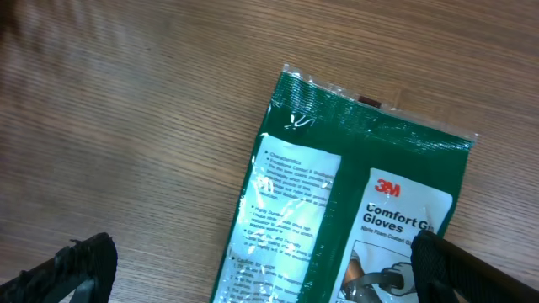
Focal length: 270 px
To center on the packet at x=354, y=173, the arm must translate right.
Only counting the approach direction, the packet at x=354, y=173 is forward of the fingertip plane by 78 millimetres.
